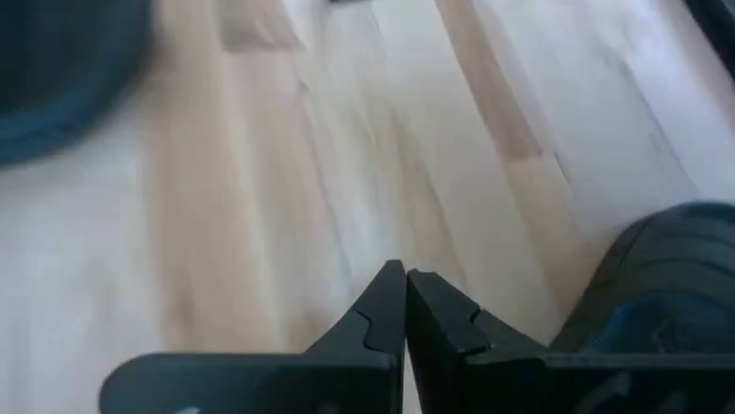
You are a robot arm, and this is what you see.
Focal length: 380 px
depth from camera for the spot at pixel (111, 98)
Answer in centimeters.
Roughly 15.8 centimeters from the viewpoint.
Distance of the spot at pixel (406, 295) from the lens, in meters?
Roughly 0.084 meters.
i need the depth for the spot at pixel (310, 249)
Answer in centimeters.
It's 17.0 centimeters away.
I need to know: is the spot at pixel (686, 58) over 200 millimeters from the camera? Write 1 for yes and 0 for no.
1
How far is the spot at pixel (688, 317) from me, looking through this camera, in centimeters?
16.0 centimeters.
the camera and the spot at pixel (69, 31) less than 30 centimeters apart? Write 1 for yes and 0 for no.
1
